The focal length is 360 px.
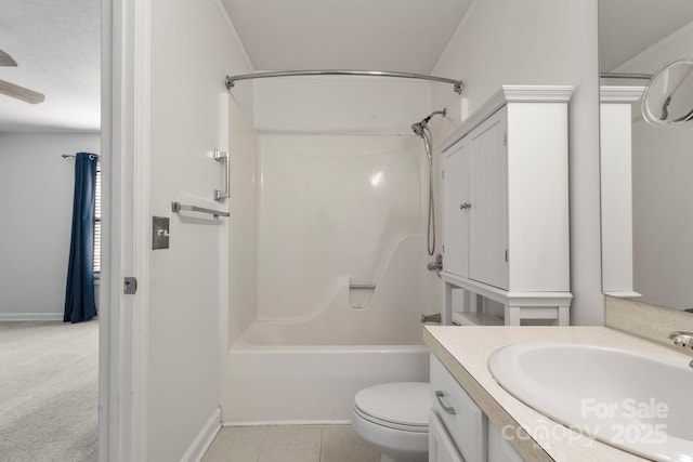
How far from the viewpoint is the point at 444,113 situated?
2.52 meters

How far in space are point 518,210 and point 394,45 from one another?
1769 millimetres

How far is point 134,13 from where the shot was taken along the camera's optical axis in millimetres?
1172

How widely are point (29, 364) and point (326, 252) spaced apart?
104 inches

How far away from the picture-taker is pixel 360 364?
2.07 meters

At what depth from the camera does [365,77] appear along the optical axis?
299cm

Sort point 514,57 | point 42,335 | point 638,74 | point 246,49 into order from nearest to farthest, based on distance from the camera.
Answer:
point 638,74 → point 514,57 → point 246,49 → point 42,335

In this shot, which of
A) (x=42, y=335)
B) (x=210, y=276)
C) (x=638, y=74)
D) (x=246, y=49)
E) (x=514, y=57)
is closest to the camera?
(x=638, y=74)

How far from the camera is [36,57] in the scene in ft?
8.85

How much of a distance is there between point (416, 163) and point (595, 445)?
278 cm

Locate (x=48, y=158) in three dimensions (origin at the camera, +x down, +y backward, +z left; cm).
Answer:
(-92, -461, 378)

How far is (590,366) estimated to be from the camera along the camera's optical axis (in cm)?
80

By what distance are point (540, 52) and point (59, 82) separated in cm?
371

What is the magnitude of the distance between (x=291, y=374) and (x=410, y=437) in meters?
0.91

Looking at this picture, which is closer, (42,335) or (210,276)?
(210,276)

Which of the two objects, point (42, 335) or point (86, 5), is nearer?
point (86, 5)

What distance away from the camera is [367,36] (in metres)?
2.34

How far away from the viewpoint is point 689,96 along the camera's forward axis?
814mm

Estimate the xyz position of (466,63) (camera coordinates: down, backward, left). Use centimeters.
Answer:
(-99, -216, -71)

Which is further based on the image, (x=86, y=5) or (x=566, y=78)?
(x=86, y=5)

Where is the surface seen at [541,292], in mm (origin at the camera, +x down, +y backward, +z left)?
(200, -1182, -635)

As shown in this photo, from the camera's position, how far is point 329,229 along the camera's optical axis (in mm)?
3047

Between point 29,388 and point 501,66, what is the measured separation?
3603 millimetres
